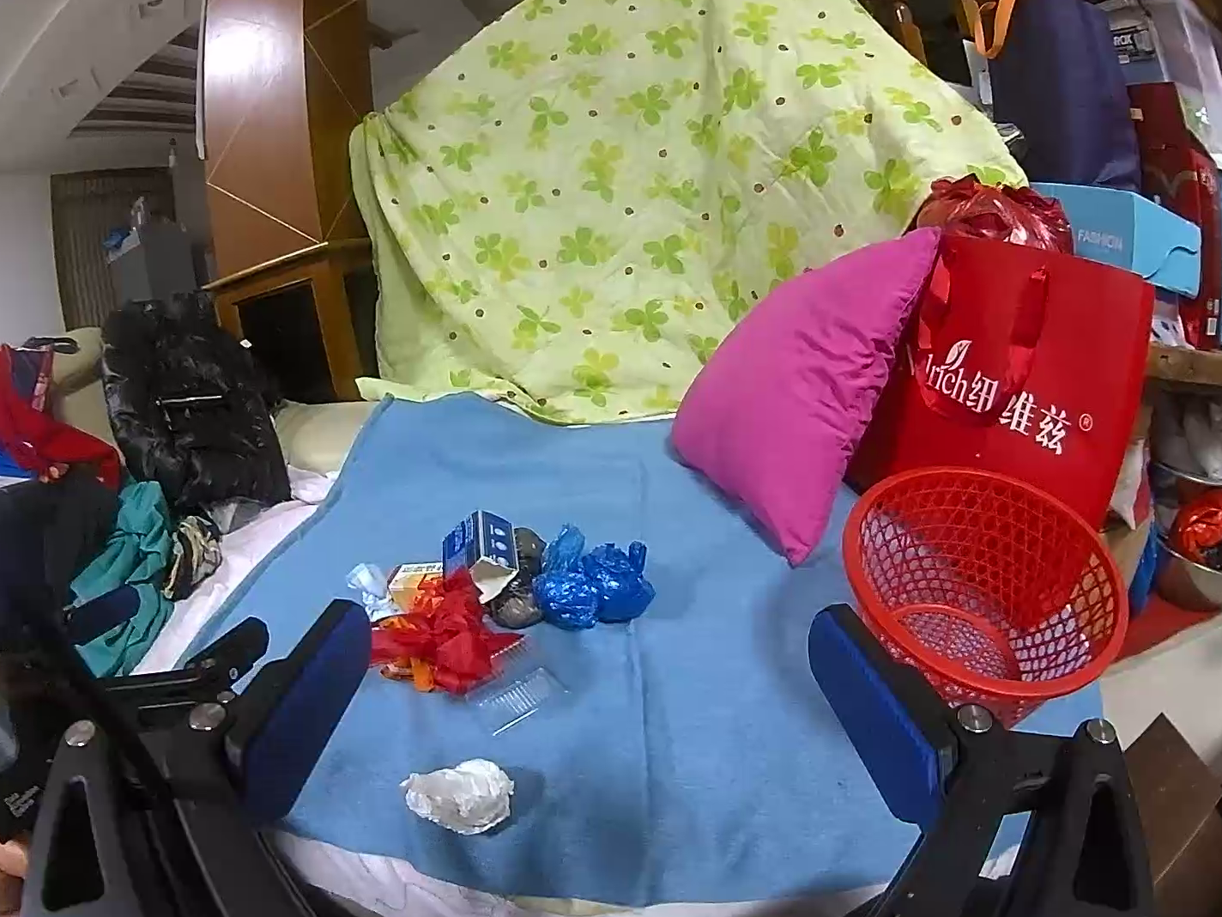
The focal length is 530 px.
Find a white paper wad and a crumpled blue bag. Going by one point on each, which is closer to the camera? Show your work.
White paper wad: at (460, 792), depth ≈ 28.9 cm
Crumpled blue bag: at (591, 586), depth ≈ 45.8 cm
Depths: 28.9 < 45.8
Closer: white paper wad
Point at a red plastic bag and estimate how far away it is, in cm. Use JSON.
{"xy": [450, 638], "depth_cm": 38.5}
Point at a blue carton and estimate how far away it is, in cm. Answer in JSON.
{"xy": [480, 543], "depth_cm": 49.2}
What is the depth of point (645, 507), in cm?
66.2
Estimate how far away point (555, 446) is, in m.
0.894
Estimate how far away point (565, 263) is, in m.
1.176
